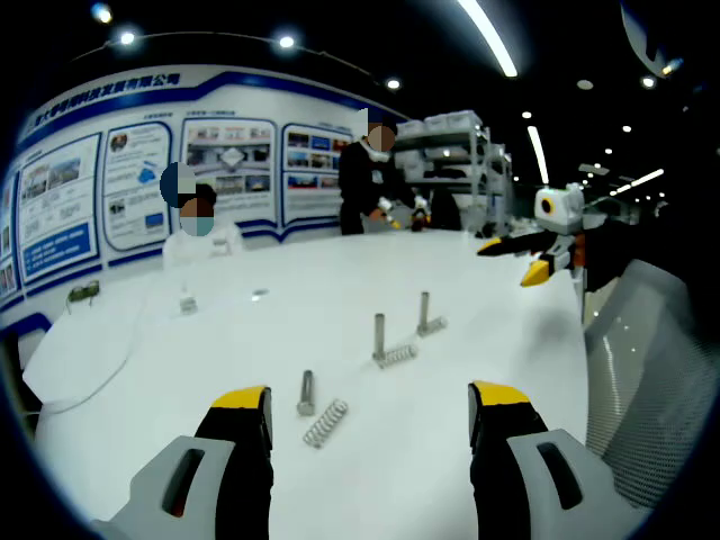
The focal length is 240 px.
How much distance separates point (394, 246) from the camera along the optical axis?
3.353 feet

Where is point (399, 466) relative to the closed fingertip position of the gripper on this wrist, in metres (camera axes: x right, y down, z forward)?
(0.023, 0.086, 0.022)

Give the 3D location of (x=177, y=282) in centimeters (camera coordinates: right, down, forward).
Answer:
(-57.1, 2.1, 56.0)

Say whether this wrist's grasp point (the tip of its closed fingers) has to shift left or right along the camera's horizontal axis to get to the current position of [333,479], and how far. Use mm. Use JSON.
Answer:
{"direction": "left", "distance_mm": 27}

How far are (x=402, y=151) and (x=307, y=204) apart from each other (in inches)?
60.64

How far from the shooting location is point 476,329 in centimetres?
33.5

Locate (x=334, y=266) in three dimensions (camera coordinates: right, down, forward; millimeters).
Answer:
(-92, -30, 713)

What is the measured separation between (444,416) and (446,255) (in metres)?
0.73

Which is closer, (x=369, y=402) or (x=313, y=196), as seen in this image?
(x=369, y=402)

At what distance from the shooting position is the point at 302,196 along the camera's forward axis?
91.10 inches

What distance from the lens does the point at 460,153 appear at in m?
3.39

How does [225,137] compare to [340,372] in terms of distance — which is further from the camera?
[225,137]

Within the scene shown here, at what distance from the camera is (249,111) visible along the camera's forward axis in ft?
5.41

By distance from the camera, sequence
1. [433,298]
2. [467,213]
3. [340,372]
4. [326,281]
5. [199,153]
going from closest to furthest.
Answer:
[340,372] < [433,298] < [326,281] < [199,153] < [467,213]

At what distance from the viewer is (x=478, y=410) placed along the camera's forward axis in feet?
0.26

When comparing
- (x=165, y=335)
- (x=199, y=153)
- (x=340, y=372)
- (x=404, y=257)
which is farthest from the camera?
(x=199, y=153)

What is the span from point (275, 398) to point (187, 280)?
1.962 ft

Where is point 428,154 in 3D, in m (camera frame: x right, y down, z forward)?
(1.077, -2.080, 3.626)

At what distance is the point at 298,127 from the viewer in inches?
80.86

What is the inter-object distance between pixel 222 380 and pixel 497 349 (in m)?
0.35

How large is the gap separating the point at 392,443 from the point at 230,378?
191 millimetres

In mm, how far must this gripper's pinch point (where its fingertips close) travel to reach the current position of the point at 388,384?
132

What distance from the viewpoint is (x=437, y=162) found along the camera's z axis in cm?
366.2

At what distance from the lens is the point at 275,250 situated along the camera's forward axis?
0.99 meters

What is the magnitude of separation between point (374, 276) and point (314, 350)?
0.34m

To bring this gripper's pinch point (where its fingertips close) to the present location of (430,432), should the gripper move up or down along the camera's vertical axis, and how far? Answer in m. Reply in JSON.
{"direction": "down", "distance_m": 0.076}
